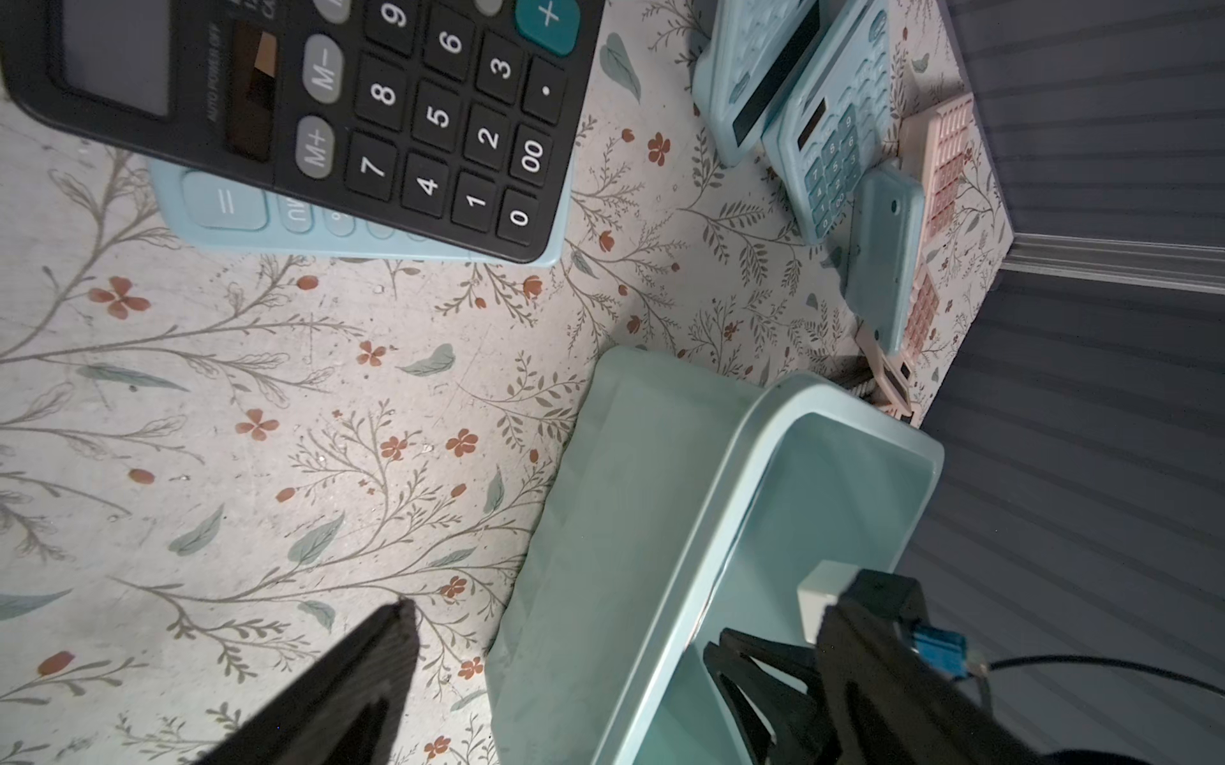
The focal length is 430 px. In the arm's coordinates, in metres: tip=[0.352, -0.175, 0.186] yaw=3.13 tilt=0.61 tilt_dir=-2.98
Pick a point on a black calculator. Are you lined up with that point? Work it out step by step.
Black calculator: pixel (332, 113)
Where the gripper would land if lowered straight down: (427, 382)
Error right in the image ≈ -0.024 m
Error up in the image ≈ 0.107 m
Image right, in the arm's axes = (cos(yaw), sin(yaw)) = (cos(3.13), sin(3.13)) = (-1.000, 0.012)
Image up, in the arm's axes = (-sin(yaw), cos(yaw)) = (-0.012, -1.000)
Move = error right × image right + error up × image up = -0.024 × (-1.000, 0.012) + 0.107 × (-0.012, -1.000) = (0.023, -0.107) m
New position = tip + move = (0.352, -0.175) + (0.023, -0.107) = (0.375, -0.282) m
Distance to move = √(0.023² + (-0.107)²) = 0.109 m
Lined up (within 0.02 m)? 0.109 ≥ 0.02, so no
